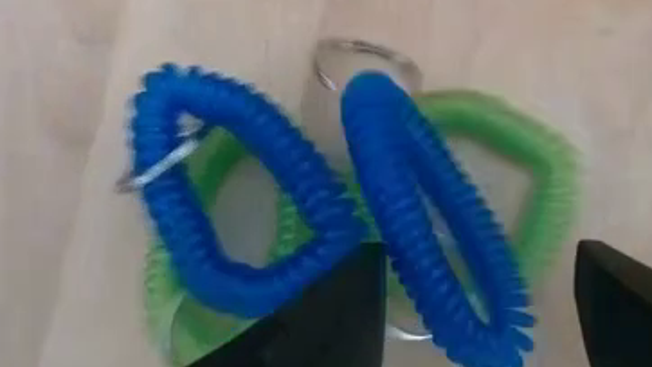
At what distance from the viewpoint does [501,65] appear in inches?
5.10

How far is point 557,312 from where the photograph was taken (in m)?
0.12

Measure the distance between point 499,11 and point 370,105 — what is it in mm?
41

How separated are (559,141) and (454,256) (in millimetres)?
37

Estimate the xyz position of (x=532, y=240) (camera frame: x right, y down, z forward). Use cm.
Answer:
(4.6, 1.3, 12.5)

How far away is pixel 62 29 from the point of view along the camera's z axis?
14.6 cm

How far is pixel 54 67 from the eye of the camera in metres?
0.14

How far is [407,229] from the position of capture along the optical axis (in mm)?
111

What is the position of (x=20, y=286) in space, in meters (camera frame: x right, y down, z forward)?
(-0.066, 0.023, 0.142)

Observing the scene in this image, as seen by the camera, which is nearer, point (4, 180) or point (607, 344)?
point (607, 344)

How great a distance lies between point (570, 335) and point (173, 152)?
92 millimetres

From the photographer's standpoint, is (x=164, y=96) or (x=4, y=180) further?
(x=4, y=180)

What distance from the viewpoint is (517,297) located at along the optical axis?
0.11 metres

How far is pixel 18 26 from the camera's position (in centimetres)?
14.7

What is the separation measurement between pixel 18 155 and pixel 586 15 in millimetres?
134

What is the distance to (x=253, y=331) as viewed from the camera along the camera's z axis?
0.245 ft

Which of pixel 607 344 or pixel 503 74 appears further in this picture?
pixel 503 74

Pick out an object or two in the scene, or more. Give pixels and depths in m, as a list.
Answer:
- blue spring keychain [427,227]: 0.113 m
